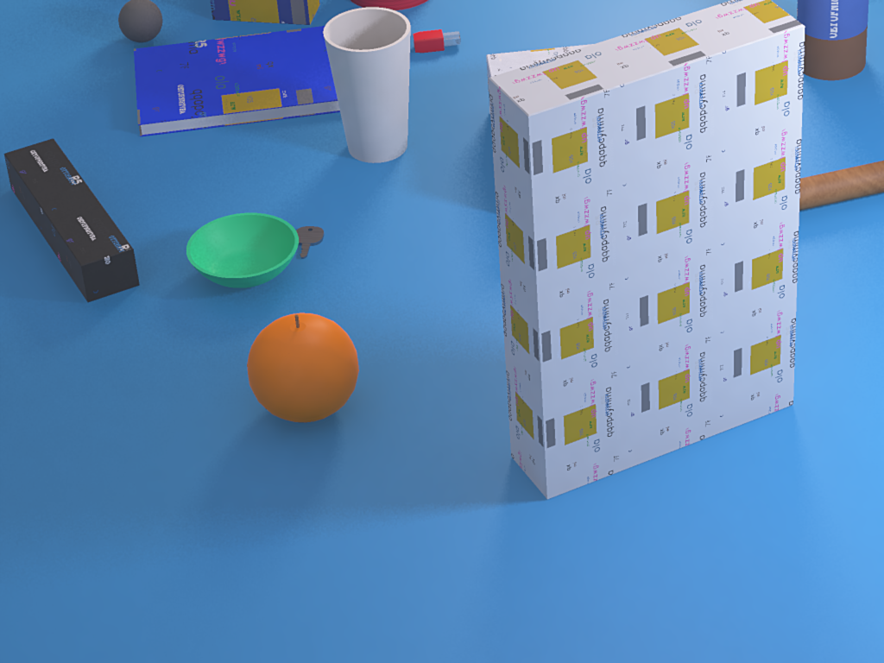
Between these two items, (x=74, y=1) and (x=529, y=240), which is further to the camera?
(x=74, y=1)

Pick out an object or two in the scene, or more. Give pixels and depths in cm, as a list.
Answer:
- box [72,220]: 193.3 cm
- ball [140,20]: 219.3 cm

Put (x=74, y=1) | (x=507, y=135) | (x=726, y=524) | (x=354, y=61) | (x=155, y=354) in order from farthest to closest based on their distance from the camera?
1. (x=74, y=1)
2. (x=354, y=61)
3. (x=155, y=354)
4. (x=726, y=524)
5. (x=507, y=135)

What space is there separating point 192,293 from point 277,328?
0.18 m

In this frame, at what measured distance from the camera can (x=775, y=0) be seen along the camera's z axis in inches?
86.96

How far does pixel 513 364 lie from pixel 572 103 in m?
0.23

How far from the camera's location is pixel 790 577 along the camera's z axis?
1.61 m

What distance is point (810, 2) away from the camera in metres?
2.06

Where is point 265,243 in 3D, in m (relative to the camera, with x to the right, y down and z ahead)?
(-0.140, -0.070, 1.940)

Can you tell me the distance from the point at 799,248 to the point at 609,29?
372 mm

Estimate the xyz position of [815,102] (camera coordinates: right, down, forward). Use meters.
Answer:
(0.316, -0.194, 2.069)

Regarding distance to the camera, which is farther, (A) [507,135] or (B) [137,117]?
(B) [137,117]

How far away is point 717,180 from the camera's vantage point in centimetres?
160.0

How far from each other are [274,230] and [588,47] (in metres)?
0.45

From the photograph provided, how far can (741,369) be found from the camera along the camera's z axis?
1.71 m

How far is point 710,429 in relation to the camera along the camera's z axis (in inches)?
67.91

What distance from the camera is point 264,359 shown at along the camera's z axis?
68.23 inches

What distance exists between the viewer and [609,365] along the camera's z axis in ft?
5.40
